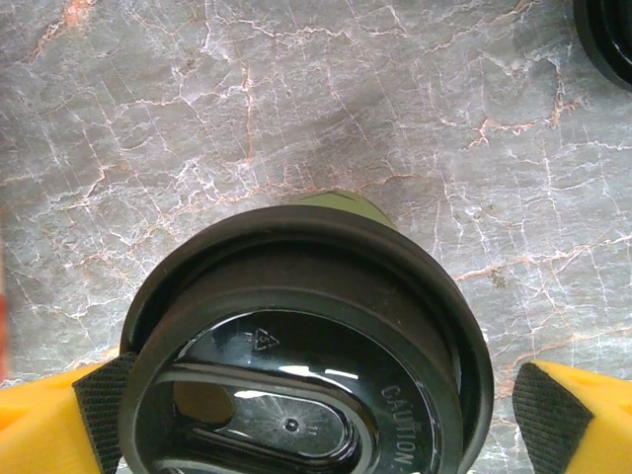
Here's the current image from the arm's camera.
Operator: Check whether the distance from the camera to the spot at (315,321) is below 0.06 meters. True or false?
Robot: false
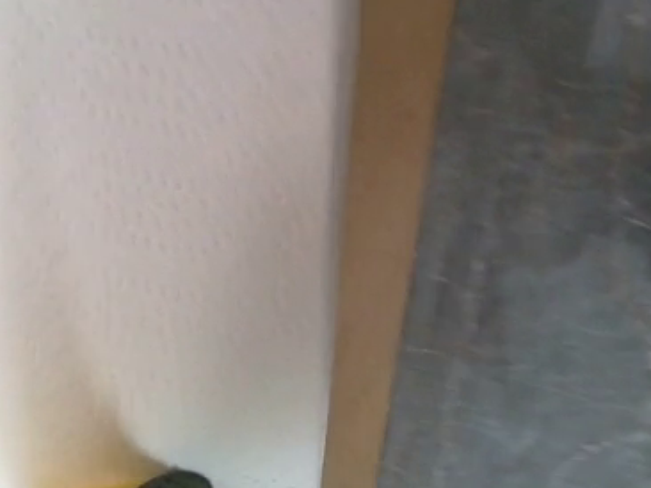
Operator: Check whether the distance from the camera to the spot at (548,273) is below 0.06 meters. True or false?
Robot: false
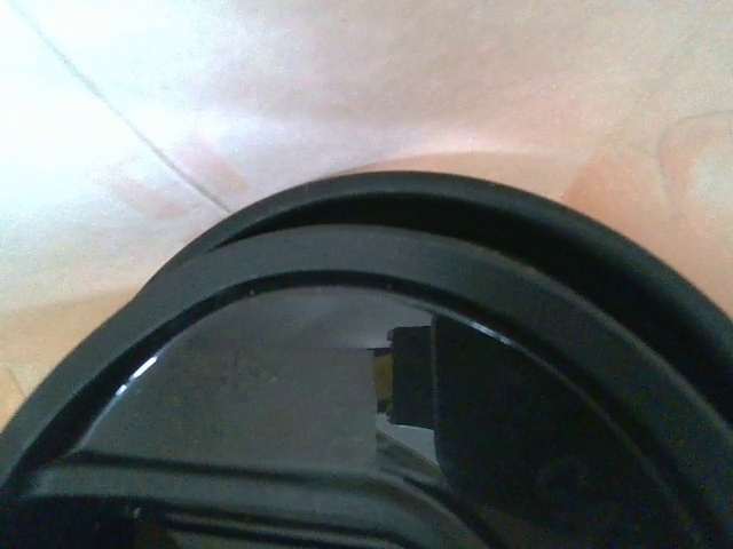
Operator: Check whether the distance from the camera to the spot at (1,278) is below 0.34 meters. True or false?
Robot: true
